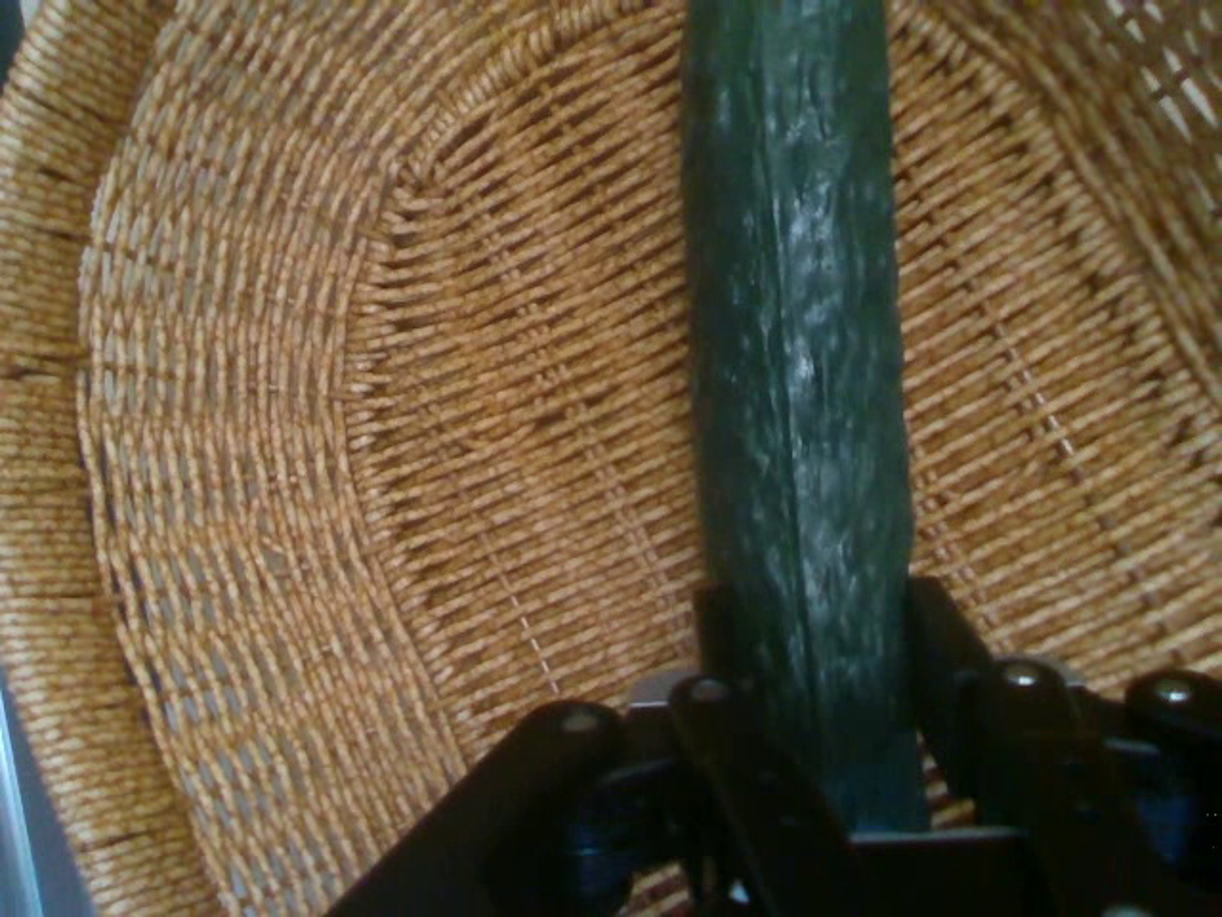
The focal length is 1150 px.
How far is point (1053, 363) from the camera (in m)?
0.22
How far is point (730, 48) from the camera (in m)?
0.18
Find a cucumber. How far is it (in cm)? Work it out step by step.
Position in the image: (793, 383)
Edges: (696, 421), (904, 410)
Apparent size = sqrt((904 - 696)**2 + (421 - 410)**2) = 208 px
Actual size ~ 3.2 cm
Depth = focal length * actual size / apparent size = 1150 * 3.2 / 208 = 17.7 cm
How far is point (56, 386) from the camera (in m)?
0.24
